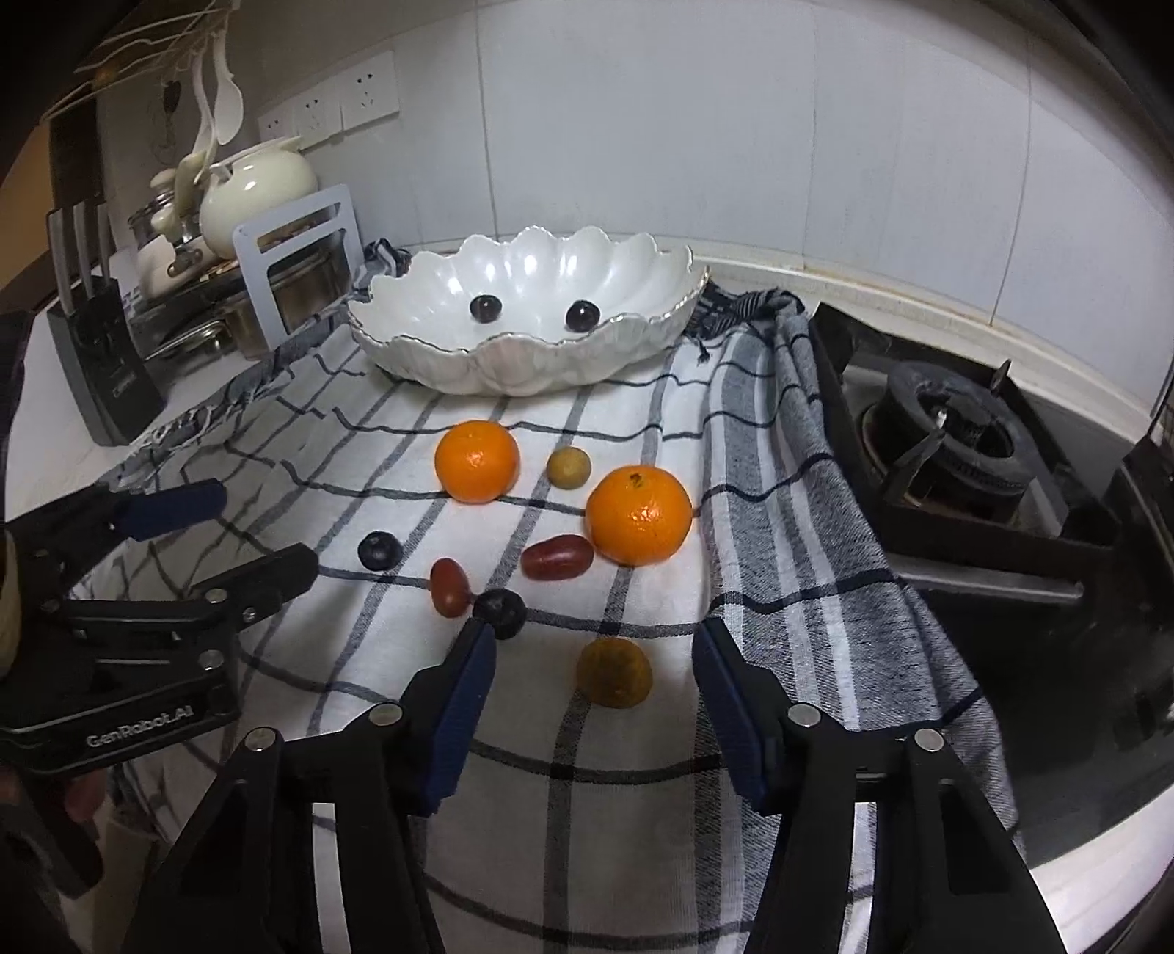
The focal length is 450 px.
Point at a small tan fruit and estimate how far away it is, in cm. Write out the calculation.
Location: (569, 467)
Edge pixels: (561, 490), (576, 447)
Size in the image = √((576 − 561)² + (490 − 447)²) = 46 px
Actual size ≈ 2.4 cm
Depth = focal length × actual size / size in the image = 450 × 2.4 / 46 = 23.5 cm
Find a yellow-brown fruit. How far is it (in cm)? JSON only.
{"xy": [613, 671], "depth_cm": 15.2}
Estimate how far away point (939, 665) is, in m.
0.131
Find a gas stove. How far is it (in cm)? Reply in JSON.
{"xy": [954, 447], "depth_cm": 18.2}
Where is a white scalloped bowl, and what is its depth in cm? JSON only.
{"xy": [513, 367], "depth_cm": 24.2}
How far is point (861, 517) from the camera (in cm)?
16.5
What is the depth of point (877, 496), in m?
0.162
